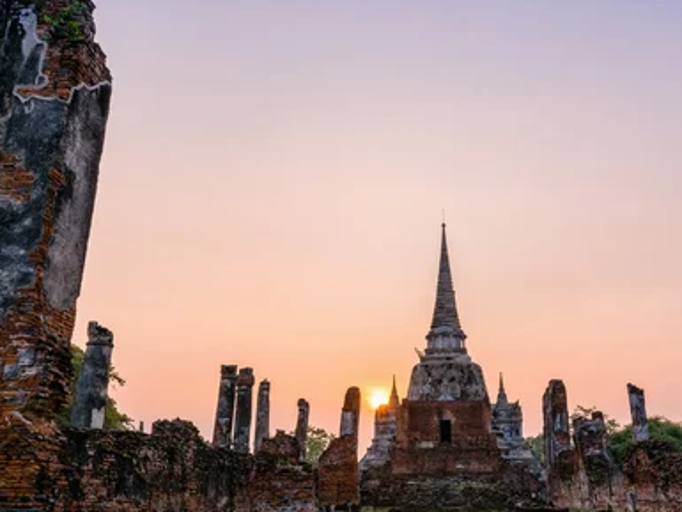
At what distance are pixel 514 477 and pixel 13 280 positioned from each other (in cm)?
2865

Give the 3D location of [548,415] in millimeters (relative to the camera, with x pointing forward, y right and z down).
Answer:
(30267, 8695, 6687)

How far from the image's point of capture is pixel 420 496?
28504 millimetres

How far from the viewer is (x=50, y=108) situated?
25.6 feet

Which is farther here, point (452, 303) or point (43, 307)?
point (452, 303)

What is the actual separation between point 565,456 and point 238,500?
45.1 ft

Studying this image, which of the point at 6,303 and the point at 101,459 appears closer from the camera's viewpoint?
the point at 6,303

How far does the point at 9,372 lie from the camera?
23.0 ft

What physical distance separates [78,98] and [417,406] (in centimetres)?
3044

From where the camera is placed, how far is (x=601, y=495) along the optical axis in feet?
74.6

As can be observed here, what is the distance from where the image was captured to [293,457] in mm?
13939

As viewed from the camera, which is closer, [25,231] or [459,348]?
[25,231]

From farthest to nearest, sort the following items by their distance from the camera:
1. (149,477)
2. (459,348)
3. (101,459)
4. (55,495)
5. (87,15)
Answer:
(459,348) → (149,477) → (101,459) → (87,15) → (55,495)

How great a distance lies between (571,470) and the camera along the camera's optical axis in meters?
25.9

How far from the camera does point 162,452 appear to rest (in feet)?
43.7

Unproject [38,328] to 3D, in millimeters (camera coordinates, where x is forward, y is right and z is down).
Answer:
(7173, -2886, 702)

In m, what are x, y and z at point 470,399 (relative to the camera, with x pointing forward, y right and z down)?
(36.44, 6.50, 7.21)

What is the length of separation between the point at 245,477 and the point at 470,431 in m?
18.6

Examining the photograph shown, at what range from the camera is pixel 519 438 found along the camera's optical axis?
40.6m

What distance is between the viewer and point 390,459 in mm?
34961

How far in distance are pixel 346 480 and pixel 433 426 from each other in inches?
642

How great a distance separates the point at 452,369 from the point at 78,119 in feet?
106

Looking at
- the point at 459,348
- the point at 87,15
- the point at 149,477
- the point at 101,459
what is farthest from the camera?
the point at 459,348
